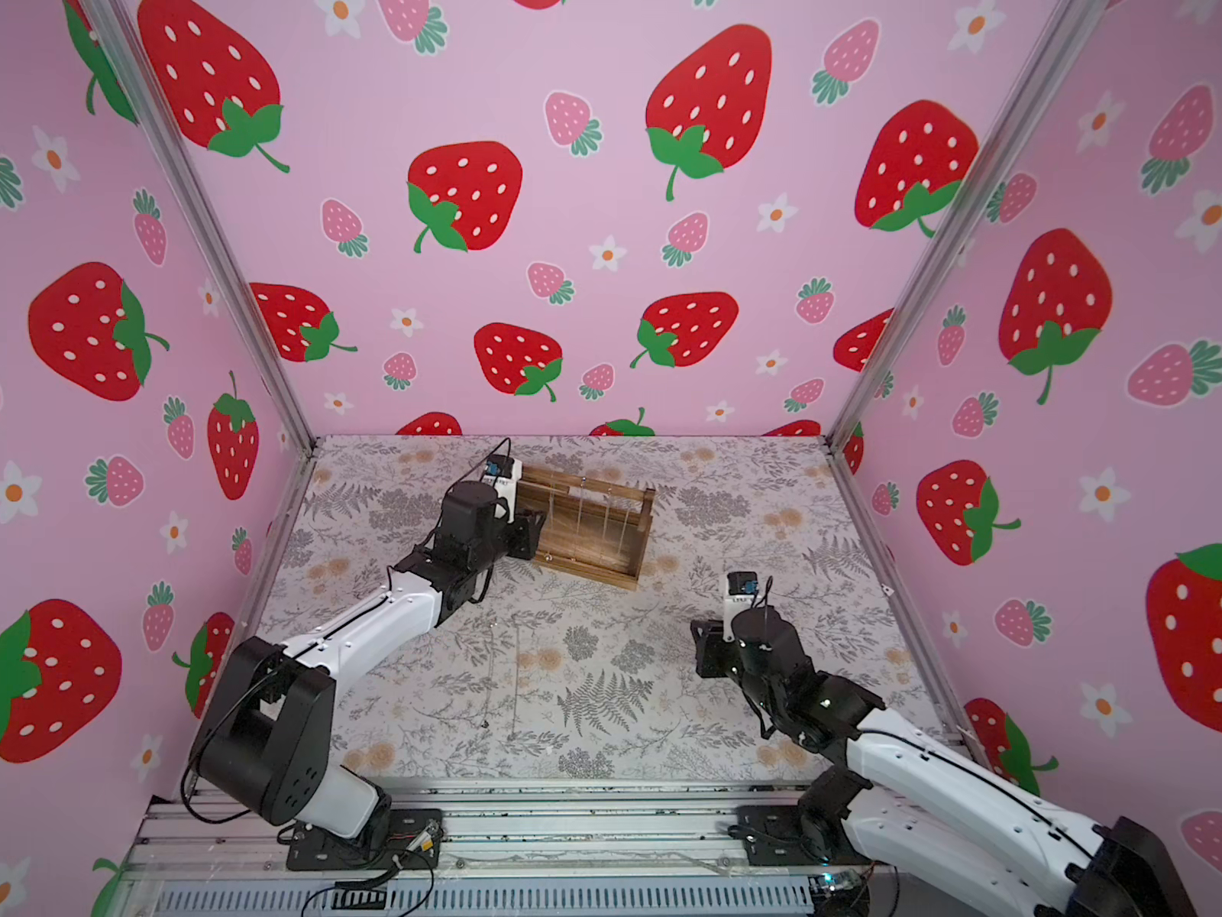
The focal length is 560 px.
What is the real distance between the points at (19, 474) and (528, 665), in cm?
69.3
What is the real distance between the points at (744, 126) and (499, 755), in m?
0.991
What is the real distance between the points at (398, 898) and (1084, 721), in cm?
88.7
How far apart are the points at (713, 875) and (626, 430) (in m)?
0.843
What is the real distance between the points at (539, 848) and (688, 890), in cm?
19.8
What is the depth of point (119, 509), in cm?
73.1
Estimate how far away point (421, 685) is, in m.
0.897
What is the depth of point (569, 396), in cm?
119.4
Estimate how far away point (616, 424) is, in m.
1.249
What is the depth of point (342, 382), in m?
1.145
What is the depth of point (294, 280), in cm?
99.8
